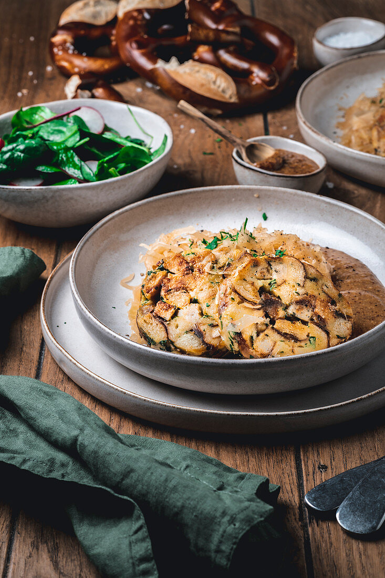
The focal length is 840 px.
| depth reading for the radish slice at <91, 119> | 74.1cm. |
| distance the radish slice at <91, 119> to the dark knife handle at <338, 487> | 40.2cm. |
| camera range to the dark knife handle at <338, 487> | 50.0cm. |
